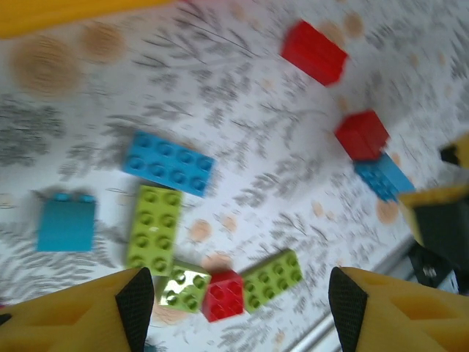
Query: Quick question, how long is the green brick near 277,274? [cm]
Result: 6.1 centimeters end to end.
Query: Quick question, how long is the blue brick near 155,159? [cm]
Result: 6.2 centimeters end to end.
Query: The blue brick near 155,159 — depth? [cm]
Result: The depth is 20.6 centimeters.
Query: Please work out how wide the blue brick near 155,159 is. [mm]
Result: The blue brick near 155,159: about 31 millimeters.
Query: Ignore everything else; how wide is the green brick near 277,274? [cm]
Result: Looks like 3.3 centimeters.
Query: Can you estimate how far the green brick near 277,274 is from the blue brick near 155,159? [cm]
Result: Approximately 14.9 centimeters.
